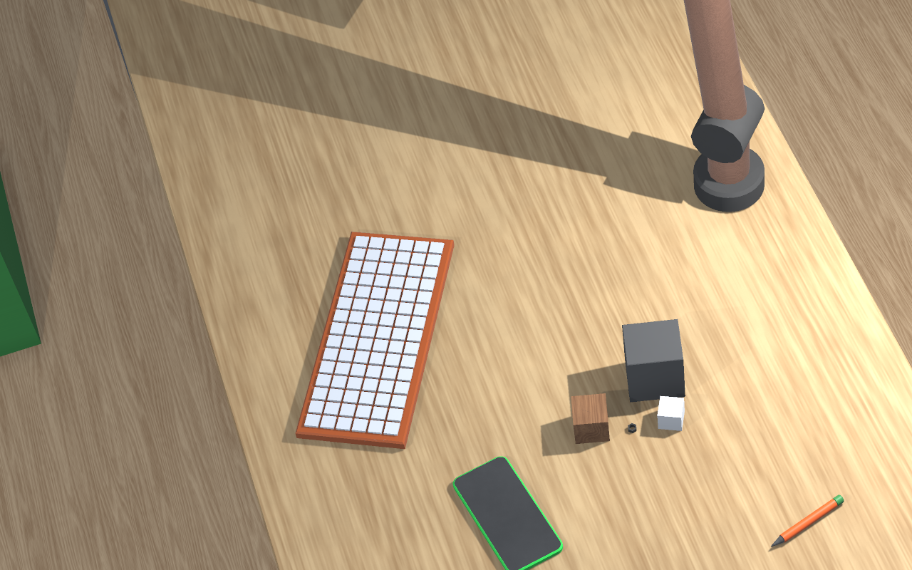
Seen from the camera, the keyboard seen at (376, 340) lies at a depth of 8.5ft.
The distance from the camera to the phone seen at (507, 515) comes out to 8.0ft.
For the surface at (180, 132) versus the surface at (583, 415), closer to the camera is the surface at (583, 415).
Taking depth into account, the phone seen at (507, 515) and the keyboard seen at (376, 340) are 1.0ft apart.
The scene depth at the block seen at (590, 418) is 8.1ft.
